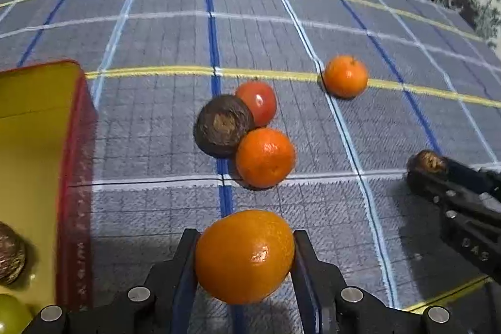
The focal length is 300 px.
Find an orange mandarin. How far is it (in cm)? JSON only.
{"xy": [244, 257], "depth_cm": 9.3}
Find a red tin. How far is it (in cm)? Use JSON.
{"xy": [79, 171], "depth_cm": 15.4}
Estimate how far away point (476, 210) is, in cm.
14.8
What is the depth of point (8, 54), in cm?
24.3
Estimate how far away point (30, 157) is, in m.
0.181
